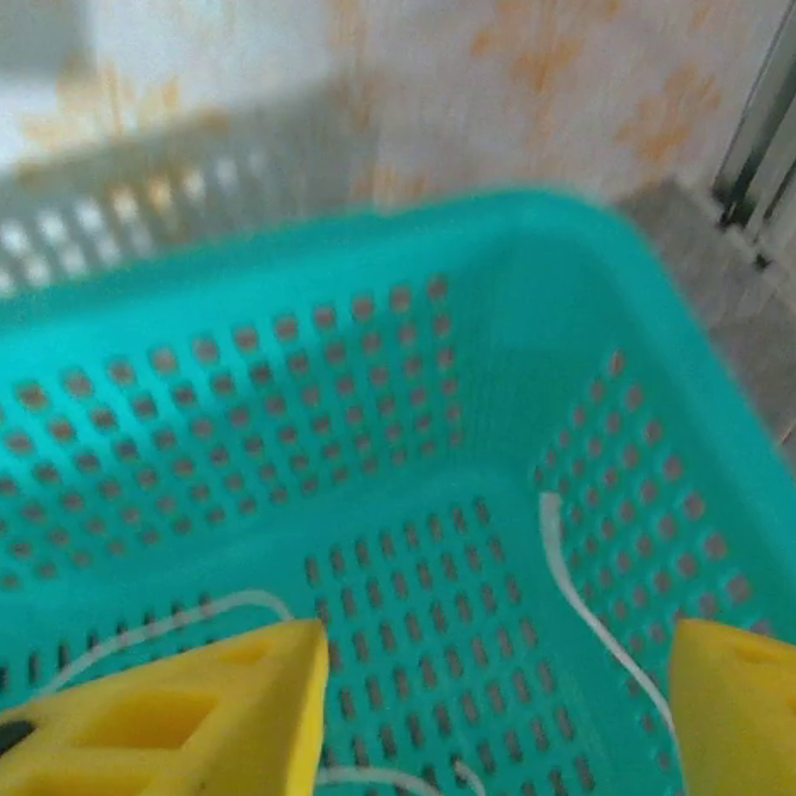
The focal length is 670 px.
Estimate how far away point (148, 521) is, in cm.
20.9
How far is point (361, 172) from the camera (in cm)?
24.2
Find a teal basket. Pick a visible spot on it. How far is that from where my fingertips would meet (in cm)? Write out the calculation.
Where the fingertips would meet: pixel (501, 652), depth ≈ 9.3 cm
Teal basket: pixel (327, 415), depth ≈ 20.6 cm
Forward = object depth − fingertip depth = 20.6 − 9.3 = 11.3 cm
Right of the fingertips ≈ -5.3 cm
Down from the fingertips ≈ -3.1 cm
Total distance = √(forward² + right² + down²) = √(11.3² + (-5.3)² + (-3.1)²) = 12.9 cm
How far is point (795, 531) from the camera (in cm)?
13.9
